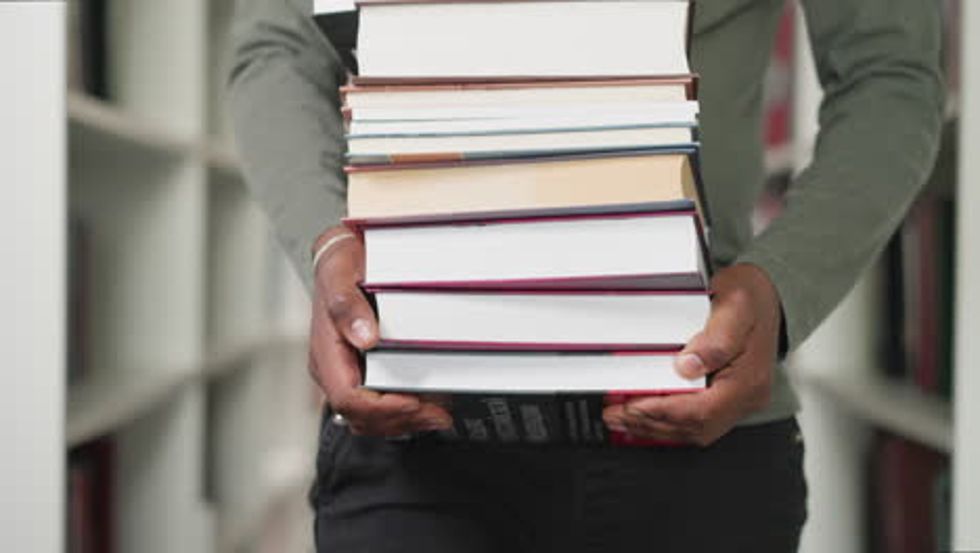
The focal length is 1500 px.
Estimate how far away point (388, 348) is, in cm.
100.8
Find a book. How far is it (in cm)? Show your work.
Pixel: (524, 187)
Edge pixels: (348, 195), (696, 179)
Size in pixels = sqrt((696 - 348)^2 + (195 - 179)^2) = 348 px
True size ≈ 23.0 cm
Depth = focal length * true size / size in pixels = 1500 * 23.0 / 348 = 99.1 cm
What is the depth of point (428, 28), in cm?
100.9
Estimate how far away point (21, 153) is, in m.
1.48
